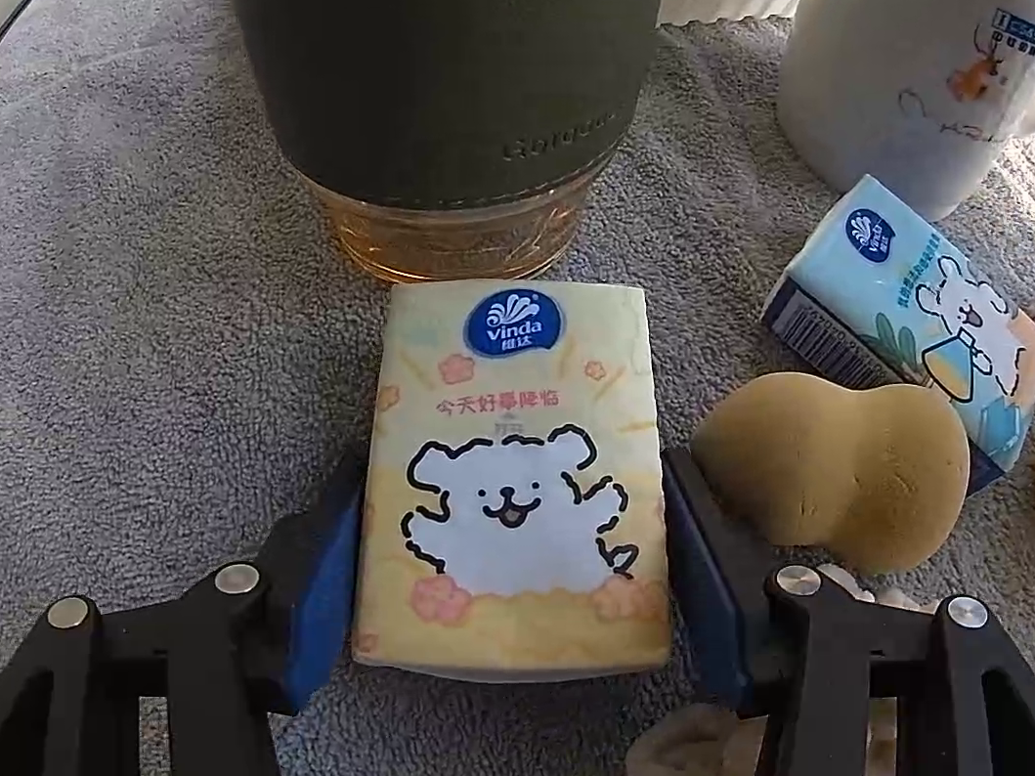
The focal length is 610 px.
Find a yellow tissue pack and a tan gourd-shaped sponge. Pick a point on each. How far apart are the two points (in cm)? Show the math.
Yellow tissue pack: pixel (516, 511), depth ~ 9.6 cm
Tan gourd-shaped sponge: pixel (863, 476), depth ~ 9.3 cm
Offset in the image plane ~ 6.3 cm
Depth offset = 9.6 - 9.3 = 0.3 cm
Total distance = sqrt(offset in the image plane**2 + depth offset**2) = sqrt(6.3**2 + 0.3**2) = 6.3 cm
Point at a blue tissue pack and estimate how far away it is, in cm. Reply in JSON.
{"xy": [880, 299], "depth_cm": 12.0}
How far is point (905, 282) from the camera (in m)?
0.123
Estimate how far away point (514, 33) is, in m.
0.083
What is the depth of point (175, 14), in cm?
24.5
